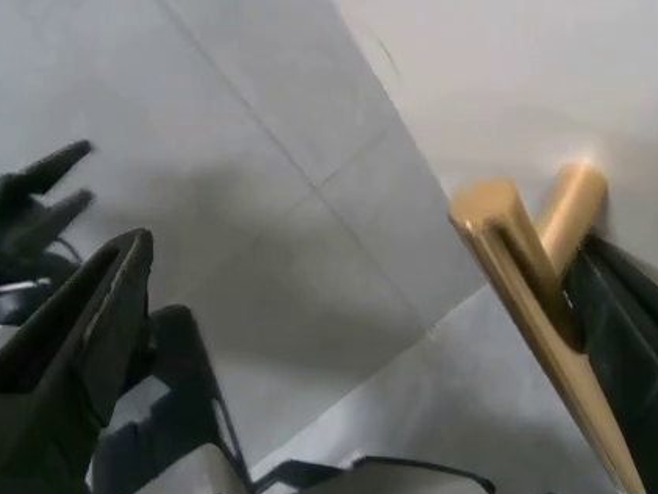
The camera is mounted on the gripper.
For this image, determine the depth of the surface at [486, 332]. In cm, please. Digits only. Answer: 85.3
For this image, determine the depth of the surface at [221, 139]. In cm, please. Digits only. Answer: 57.5
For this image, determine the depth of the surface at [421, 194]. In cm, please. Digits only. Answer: 67.8
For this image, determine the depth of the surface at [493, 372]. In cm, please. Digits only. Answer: 81.6
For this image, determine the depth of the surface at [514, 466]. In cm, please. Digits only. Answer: 71.7
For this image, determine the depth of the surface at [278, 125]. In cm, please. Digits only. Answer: 58.2
